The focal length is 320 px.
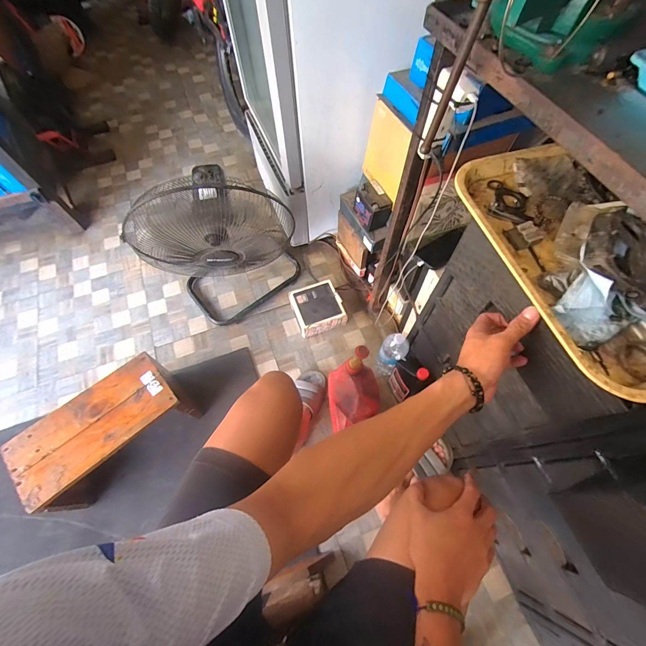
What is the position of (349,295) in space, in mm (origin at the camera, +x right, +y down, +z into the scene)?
(108, -114, 1297)

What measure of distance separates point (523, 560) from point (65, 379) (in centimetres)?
148.3

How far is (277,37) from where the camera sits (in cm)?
70.8

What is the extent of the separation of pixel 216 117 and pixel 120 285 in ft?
3.633

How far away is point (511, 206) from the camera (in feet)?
1.442

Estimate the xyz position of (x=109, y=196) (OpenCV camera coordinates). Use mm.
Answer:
(-1011, -600, 1506)

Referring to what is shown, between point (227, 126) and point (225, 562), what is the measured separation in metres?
2.016

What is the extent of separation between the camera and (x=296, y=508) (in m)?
0.307

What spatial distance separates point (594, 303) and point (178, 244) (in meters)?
0.984

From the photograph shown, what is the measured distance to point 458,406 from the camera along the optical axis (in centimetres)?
39.4

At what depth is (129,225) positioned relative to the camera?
34.12 inches

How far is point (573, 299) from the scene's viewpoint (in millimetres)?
346

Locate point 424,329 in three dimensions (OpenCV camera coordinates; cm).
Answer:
(27.4, 1.8, 85.6)

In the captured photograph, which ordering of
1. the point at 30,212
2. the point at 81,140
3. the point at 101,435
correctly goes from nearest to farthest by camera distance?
the point at 101,435 → the point at 30,212 → the point at 81,140

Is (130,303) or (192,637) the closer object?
(192,637)

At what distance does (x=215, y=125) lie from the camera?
175.8 cm

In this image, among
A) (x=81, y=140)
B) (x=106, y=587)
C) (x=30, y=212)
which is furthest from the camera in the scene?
(x=81, y=140)

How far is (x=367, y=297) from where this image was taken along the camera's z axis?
4.179ft

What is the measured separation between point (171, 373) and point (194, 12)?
1788 mm

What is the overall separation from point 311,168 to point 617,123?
830 mm

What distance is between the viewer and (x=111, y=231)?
1491mm

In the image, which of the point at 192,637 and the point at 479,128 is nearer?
the point at 192,637
